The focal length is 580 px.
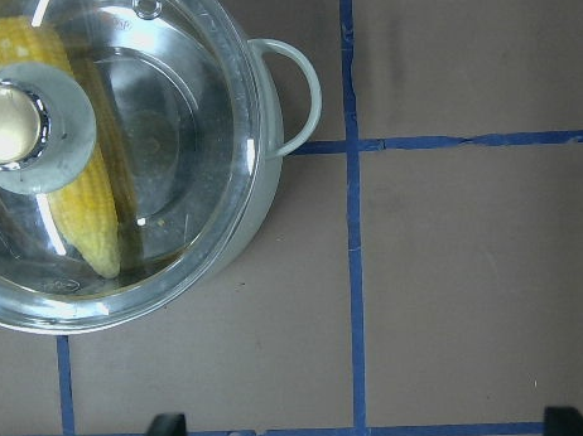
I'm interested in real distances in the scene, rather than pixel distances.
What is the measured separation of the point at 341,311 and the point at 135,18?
0.272 m

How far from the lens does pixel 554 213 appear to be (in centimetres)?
46.2

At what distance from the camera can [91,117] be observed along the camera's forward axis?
0.318 meters

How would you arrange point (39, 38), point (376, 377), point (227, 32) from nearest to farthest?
point (227, 32) < point (39, 38) < point (376, 377)

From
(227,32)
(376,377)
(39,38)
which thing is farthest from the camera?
(376,377)

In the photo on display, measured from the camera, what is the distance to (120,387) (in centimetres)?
50.1

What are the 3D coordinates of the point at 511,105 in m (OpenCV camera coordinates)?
(0.177, -0.091, 0.458)

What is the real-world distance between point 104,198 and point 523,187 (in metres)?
0.320

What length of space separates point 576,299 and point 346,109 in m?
0.244

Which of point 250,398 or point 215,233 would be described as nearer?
point 215,233

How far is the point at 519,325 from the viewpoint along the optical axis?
0.473 metres

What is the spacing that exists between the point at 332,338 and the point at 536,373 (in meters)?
0.172

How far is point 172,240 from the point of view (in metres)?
0.424

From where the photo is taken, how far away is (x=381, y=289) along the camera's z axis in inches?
18.84

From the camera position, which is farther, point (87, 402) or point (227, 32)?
point (87, 402)

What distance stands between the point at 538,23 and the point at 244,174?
0.277m

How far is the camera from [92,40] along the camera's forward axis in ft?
1.392

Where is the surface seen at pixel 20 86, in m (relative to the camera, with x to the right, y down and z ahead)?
(-0.133, -0.065, 0.293)

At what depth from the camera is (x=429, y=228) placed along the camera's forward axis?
471 mm

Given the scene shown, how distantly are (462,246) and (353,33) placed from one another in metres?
0.194

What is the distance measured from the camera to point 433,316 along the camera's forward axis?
0.477 meters

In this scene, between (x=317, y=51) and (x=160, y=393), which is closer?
(x=317, y=51)

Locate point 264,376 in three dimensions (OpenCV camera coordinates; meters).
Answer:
(-0.022, 0.132, 0.492)
